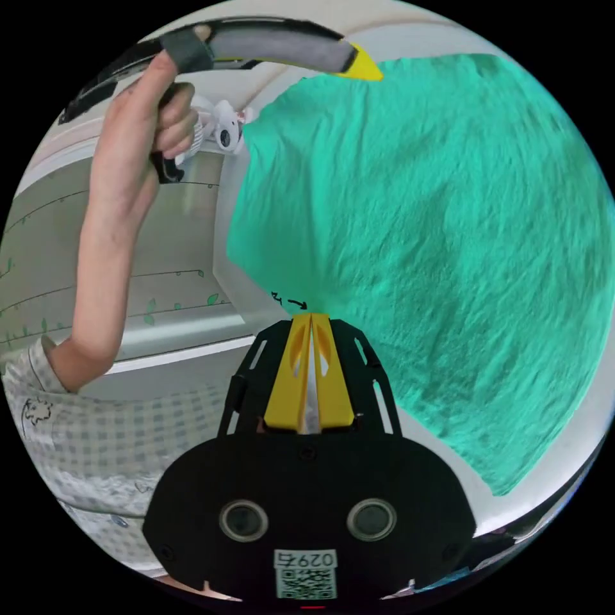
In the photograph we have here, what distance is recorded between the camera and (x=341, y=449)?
44mm

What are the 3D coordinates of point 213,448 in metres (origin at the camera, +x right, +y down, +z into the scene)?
(-0.029, 0.044, 0.042)

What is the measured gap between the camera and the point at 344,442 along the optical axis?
4.6 cm

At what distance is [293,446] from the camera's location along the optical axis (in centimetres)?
4.5

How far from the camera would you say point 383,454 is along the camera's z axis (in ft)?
0.134

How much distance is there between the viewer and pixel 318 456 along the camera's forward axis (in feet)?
0.139

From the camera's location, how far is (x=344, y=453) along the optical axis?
43 mm

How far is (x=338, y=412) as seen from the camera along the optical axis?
2.38 inches

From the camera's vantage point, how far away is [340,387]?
70mm

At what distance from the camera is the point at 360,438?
0.046 metres
